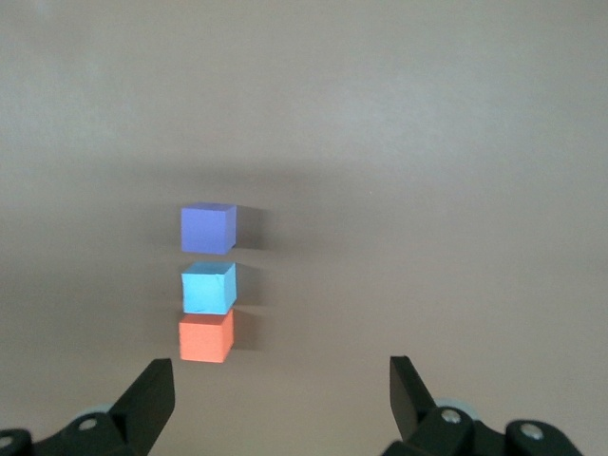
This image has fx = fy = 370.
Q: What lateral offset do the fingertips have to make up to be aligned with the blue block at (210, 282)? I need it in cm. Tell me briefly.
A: About 11.9 centimeters to the left.
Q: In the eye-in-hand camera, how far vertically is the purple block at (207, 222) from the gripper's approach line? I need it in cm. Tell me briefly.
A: About 3.1 centimeters up.
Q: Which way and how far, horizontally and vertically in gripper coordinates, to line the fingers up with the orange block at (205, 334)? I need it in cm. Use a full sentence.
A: The gripper should go 13.3 centimeters to the left and 13.6 centimeters down.
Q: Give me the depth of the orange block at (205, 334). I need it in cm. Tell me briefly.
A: Close to 53.4 centimeters.
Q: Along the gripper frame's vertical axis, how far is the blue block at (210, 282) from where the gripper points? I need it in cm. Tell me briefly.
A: The gripper should go 5.4 centimeters down.
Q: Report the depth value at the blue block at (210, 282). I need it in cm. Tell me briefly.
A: I'd estimate 51.1 centimeters.
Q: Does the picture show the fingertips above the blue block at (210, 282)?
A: No.
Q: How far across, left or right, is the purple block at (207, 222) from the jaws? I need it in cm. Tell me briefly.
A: Just about 11.8 centimeters to the left.
